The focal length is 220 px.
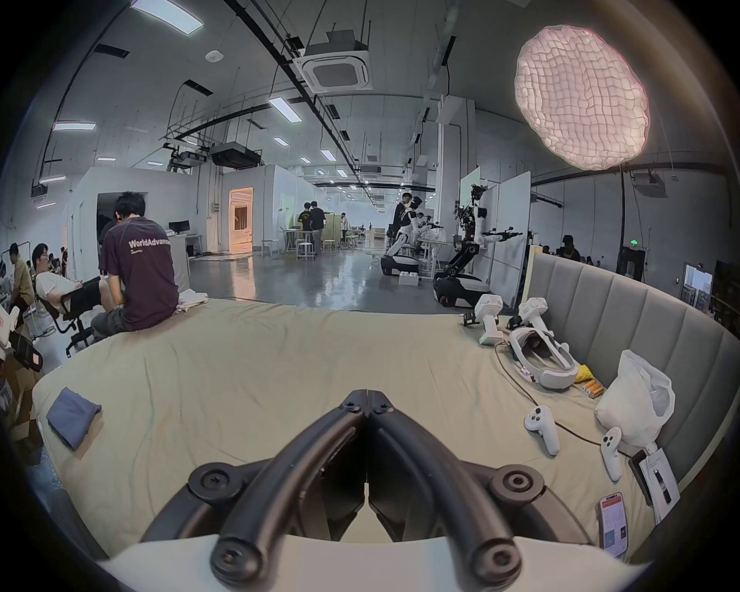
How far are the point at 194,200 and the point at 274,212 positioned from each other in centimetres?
290.8

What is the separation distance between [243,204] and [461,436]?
27.184 feet

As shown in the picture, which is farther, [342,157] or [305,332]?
[342,157]

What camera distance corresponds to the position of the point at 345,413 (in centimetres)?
8.5

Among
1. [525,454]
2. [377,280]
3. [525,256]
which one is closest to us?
[525,454]

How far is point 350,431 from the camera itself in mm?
77

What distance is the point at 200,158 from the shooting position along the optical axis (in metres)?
4.706

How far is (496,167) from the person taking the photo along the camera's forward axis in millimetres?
5439

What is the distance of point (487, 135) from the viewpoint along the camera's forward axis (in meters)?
4.971

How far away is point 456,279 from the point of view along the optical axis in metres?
2.480

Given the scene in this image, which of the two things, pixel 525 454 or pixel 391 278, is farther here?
pixel 391 278

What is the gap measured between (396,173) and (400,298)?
5815 millimetres

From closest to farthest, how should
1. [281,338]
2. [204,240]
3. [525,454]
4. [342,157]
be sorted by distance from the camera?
[525,454], [281,338], [204,240], [342,157]

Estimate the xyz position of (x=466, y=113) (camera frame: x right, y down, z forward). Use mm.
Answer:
(2687, -5146, 4325)

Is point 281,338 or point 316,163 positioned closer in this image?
point 281,338

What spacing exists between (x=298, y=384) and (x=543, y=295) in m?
1.040

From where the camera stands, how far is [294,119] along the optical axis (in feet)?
11.753

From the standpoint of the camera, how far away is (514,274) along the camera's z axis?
237.9 centimetres

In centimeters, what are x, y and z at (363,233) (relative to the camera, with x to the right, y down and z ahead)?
(-22.5, -196.5, 664.1)

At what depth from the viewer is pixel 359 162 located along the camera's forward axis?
22.780ft

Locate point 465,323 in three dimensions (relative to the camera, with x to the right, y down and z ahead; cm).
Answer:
(41.3, 12.0, 89.5)

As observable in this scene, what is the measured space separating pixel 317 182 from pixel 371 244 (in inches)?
118.98

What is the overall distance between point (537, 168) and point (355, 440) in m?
8.706
